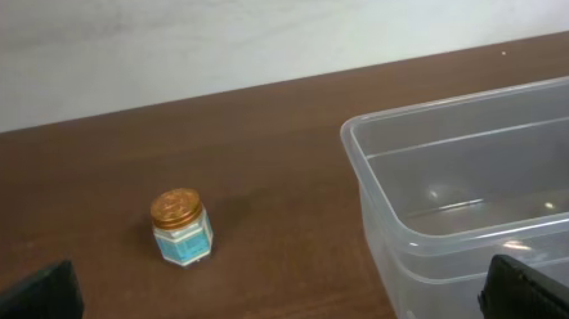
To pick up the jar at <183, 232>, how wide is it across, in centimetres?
Close to 4.2 centimetres.

